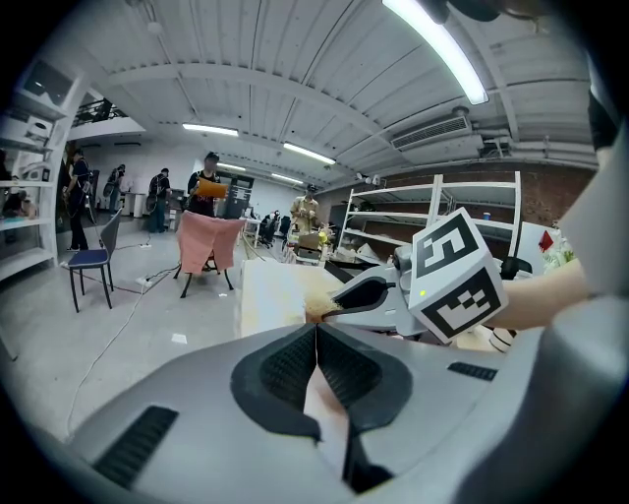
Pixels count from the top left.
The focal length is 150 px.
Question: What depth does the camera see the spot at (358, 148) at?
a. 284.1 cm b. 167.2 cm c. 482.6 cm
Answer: a. 284.1 cm

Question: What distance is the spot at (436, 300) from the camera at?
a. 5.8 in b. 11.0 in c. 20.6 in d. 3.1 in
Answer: d. 3.1 in

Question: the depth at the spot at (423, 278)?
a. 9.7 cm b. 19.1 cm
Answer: a. 9.7 cm

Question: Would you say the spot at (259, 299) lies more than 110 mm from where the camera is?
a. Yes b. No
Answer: a. Yes

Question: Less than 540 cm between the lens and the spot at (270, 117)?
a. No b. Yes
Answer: b. Yes

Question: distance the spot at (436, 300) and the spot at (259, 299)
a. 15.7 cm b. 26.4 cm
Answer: b. 26.4 cm

